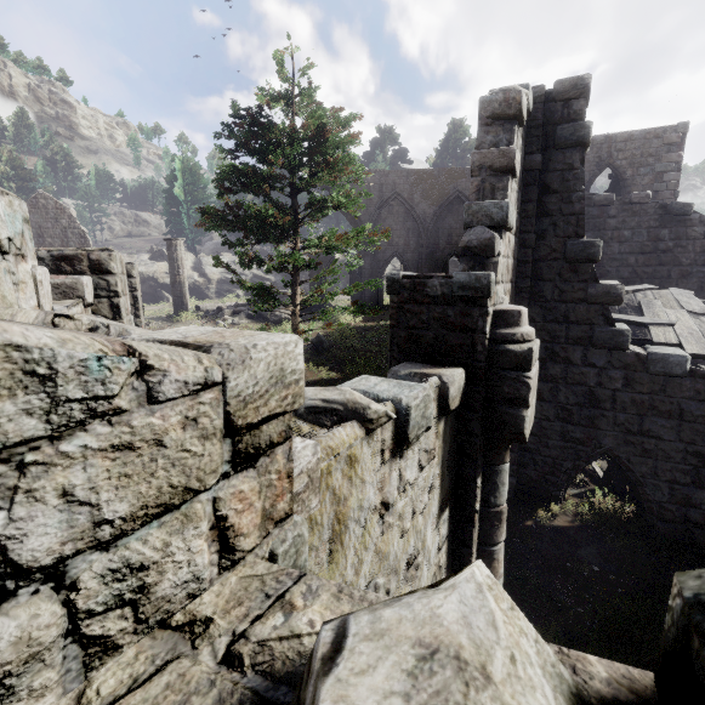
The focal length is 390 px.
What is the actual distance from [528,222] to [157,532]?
951 cm

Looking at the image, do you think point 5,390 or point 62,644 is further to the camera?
point 62,644

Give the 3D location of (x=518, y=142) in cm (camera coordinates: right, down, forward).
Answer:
(320, -405, 751)

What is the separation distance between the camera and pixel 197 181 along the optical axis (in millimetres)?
39798

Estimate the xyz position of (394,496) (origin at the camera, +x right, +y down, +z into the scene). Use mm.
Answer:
(372, 1275, 3438)

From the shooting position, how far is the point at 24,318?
1.64 m

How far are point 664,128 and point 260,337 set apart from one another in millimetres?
25280

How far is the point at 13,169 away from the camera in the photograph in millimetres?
36485

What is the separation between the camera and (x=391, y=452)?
3.26m

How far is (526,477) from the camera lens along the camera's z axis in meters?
10.1

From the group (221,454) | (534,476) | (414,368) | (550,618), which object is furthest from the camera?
(534,476)

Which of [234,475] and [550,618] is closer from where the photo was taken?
[234,475]

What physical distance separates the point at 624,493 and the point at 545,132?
362 inches

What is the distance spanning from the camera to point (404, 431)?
3.27 m

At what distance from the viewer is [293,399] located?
1.49 metres

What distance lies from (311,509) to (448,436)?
3004mm

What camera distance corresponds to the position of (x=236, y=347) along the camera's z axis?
1261 millimetres

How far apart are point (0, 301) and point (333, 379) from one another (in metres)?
15.2

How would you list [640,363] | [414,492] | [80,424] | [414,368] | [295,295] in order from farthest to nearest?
[295,295]
[640,363]
[414,368]
[414,492]
[80,424]

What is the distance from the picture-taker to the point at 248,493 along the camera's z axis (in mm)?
1374

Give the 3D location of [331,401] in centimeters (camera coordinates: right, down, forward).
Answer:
(-15, 35, 277)

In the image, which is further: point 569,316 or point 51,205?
point 51,205

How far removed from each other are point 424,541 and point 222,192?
506 inches
